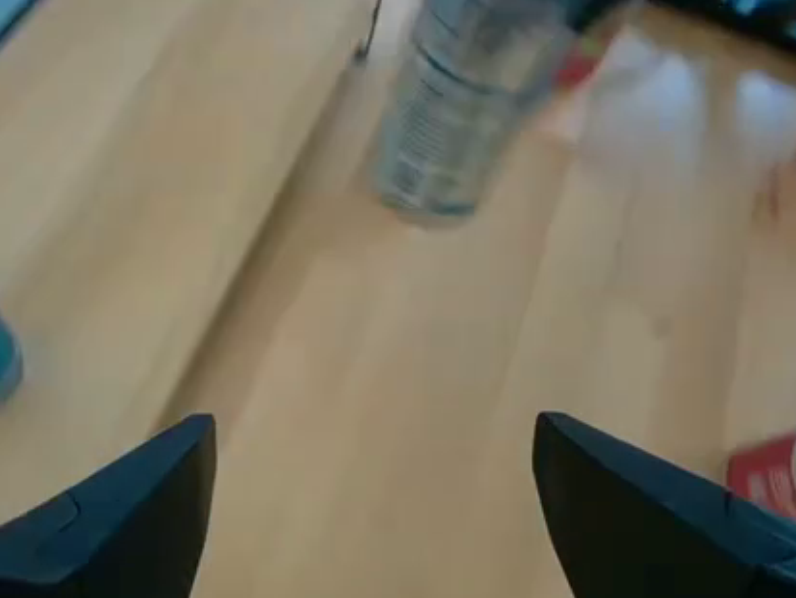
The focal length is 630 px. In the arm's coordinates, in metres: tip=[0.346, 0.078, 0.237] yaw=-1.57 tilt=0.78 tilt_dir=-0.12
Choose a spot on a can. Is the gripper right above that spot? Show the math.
Can: at (490, 41)
Going straight down, the gripper lands at: (275, 556)
Offset right in the image ≈ 0.044 m
Offset up in the image ≈ 0.124 m
Image right, in the arm's axes = (cos(yaw), sin(yaw)) = (cos(-1.57), sin(-1.57)) = (0.001, -1.000)
Image up, in the arm's axes = (-sin(yaw), cos(yaw)) = (1.000, 0.001)
Move = offset right · image right + offset up · image up = 0.044 · (0.001, -1.000) + 0.124 · (1.000, 0.001) = (0.124, -0.044) m
New position = tip + move = (0.346, 0.078) + (0.124, -0.044) = (0.470, 0.034) m
Length of the move = √(0.124² + (-0.044)²) = 0.132 m
Lined up (within 0.02 m)? 0.132 ≥ 0.02, so no
